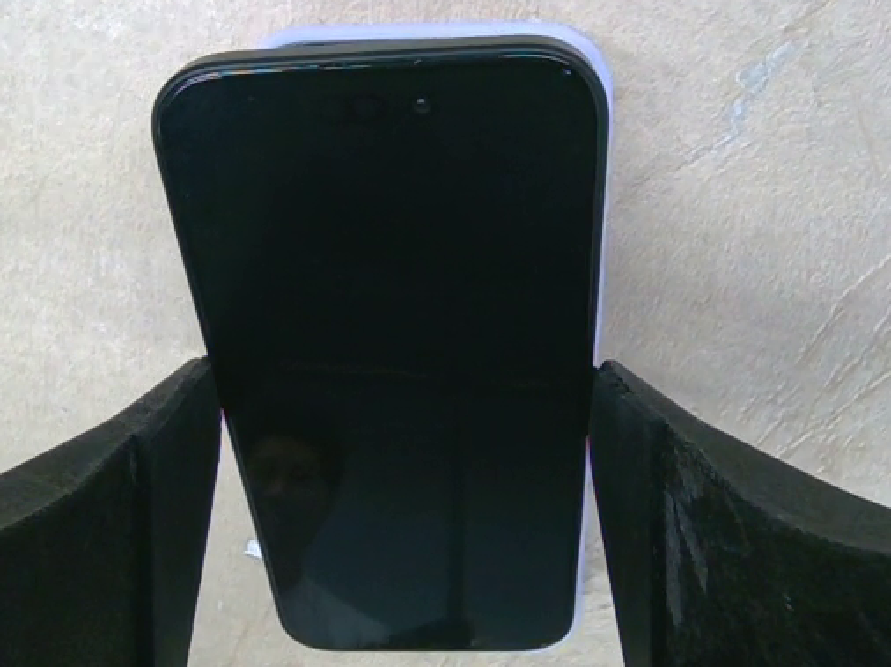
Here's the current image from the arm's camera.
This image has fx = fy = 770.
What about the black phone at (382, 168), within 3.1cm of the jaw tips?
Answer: no
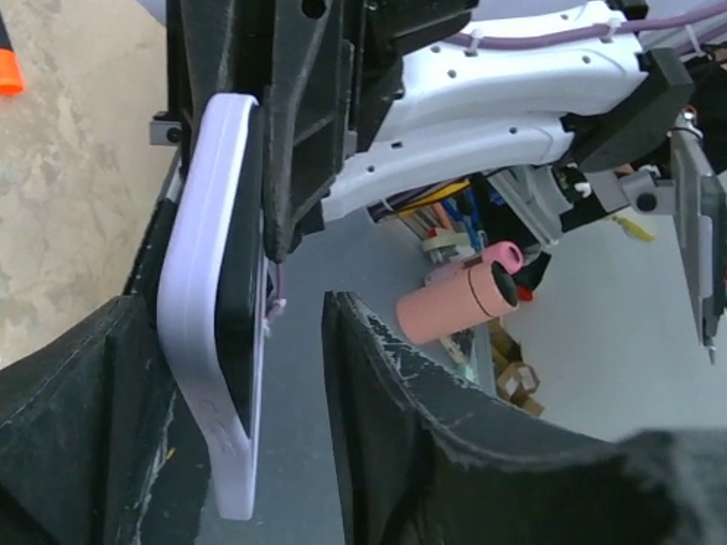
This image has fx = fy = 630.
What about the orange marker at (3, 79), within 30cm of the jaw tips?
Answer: no
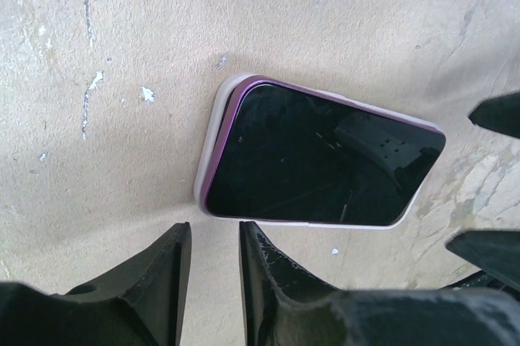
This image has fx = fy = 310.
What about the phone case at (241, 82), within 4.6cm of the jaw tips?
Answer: no
